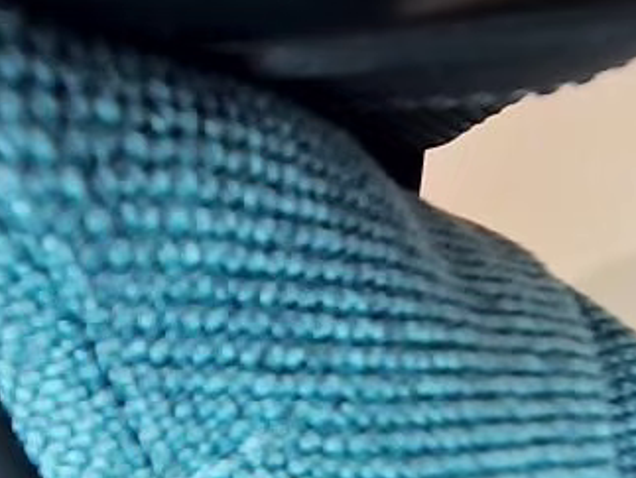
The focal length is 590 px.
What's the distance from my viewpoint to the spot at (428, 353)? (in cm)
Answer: 6.3 centimetres.
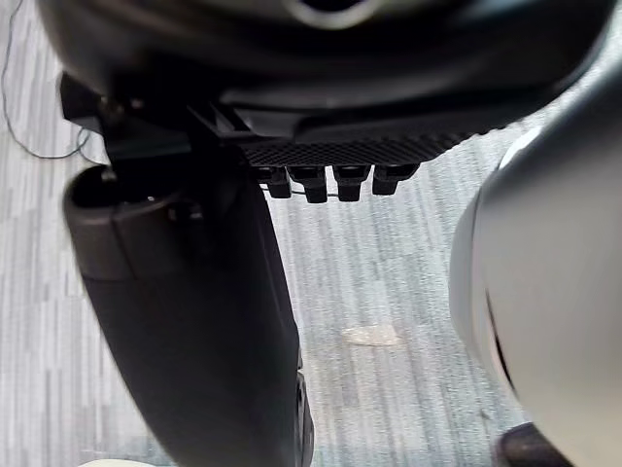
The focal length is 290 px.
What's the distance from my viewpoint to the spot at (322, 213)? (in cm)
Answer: 66.2 centimetres.
